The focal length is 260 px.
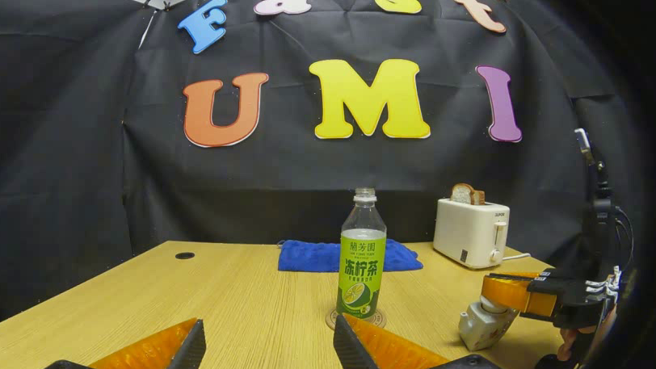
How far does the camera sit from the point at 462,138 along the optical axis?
71.3cm

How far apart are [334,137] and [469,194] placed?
404mm

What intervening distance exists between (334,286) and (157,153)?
0.709 metres

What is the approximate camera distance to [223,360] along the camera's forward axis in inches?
7.94

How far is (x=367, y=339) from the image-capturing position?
11.0cm

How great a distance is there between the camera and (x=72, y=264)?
0.430m

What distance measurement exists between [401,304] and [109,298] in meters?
0.488

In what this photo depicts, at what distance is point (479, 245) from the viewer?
489 millimetres

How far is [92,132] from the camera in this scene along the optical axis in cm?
54.7

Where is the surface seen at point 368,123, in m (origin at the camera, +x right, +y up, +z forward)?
(0.124, 0.202, 0.729)

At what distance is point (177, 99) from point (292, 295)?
0.786m

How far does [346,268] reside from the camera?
1.022ft

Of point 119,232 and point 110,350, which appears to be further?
point 119,232

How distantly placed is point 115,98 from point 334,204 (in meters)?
0.857

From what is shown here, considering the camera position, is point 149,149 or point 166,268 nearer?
point 166,268

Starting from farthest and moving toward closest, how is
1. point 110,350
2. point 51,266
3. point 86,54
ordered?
point 86,54 > point 51,266 > point 110,350

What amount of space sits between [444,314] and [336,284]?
0.211 meters

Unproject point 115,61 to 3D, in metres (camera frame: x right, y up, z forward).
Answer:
(-0.728, 0.575, 0.615)

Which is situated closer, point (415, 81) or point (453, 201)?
point (453, 201)

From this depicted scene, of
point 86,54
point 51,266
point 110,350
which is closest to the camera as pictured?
point 110,350

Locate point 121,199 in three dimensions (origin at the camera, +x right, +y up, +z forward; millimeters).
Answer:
(-666, -36, 647)

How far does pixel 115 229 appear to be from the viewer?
609mm

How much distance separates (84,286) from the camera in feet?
0.920
